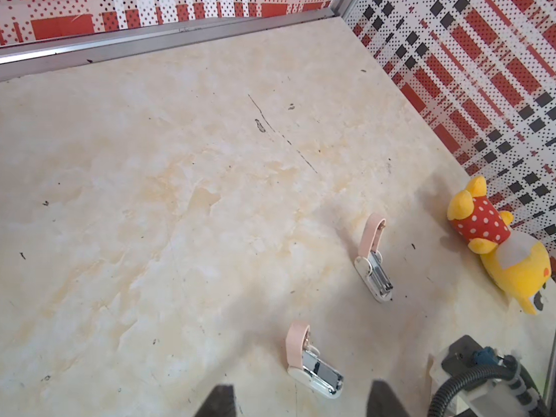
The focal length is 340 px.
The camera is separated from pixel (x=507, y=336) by 0.511 metres.
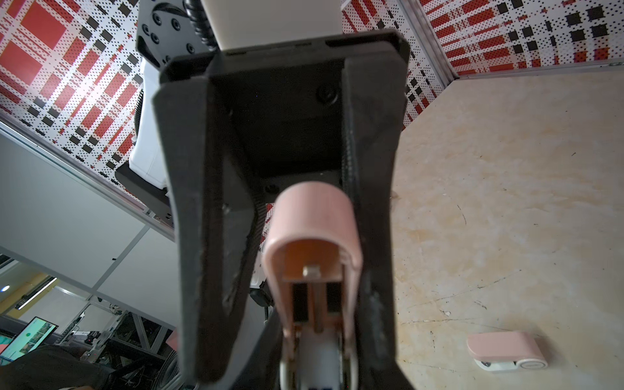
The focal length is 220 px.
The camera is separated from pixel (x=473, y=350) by 0.242 metres.
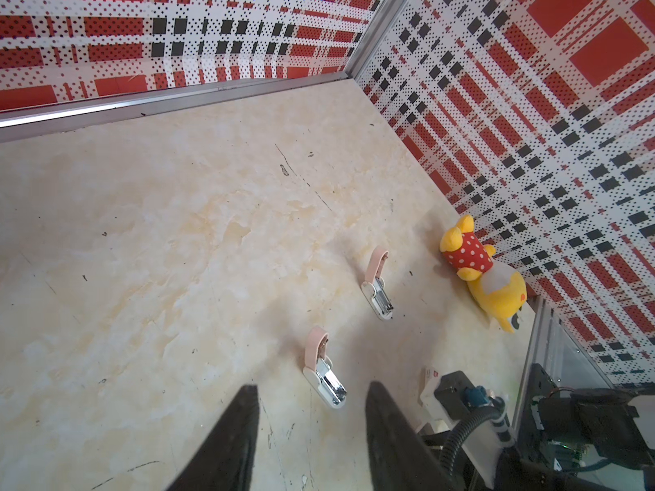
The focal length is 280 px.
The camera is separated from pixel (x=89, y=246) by 0.277 metres.
